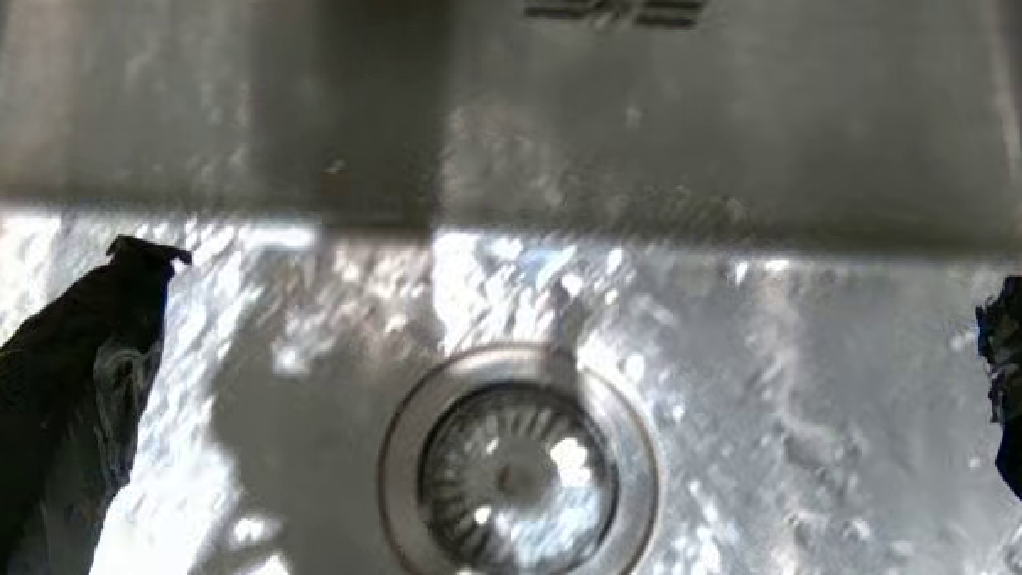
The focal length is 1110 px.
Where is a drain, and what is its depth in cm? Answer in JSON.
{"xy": [520, 479], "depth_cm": 45.5}
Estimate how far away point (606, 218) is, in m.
0.45
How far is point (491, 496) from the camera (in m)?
0.45
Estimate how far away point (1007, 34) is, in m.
0.31
